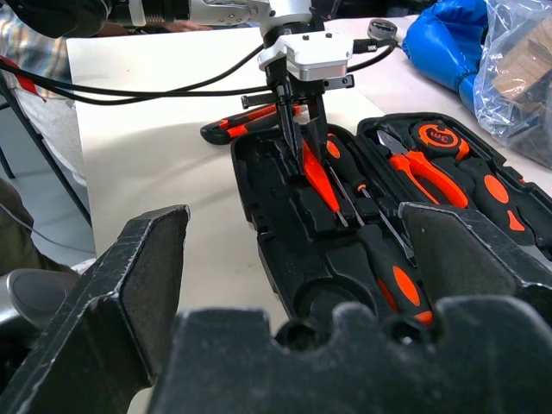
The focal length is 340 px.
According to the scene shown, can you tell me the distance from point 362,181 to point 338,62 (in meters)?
0.12

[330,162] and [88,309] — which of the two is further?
[330,162]

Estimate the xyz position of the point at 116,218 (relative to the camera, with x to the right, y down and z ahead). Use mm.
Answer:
(-135, 11, 291)

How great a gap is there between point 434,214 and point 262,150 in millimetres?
273

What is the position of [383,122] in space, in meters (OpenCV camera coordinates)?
(0.128, -0.097, 0.394)

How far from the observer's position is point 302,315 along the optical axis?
0.761 ft

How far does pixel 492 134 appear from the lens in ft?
1.31

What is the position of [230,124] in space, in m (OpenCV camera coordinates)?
(-0.047, -0.089, 0.372)

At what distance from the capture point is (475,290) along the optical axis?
0.221 feet

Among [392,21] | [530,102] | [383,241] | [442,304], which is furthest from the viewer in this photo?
[392,21]

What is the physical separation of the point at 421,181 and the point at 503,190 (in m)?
0.08

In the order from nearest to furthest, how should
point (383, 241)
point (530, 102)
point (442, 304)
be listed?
point (442, 304), point (383, 241), point (530, 102)

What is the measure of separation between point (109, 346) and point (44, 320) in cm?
37.5

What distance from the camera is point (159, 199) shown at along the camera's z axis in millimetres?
311

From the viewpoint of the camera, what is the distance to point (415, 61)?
525 millimetres

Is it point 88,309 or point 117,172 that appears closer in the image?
point 88,309

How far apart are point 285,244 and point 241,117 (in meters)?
0.18

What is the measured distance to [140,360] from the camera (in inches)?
2.49

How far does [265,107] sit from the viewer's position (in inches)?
15.82

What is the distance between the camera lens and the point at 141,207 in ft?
0.99

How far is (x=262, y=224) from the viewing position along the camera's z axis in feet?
0.90

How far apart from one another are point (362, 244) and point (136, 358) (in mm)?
233

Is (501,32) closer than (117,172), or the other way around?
(117,172)
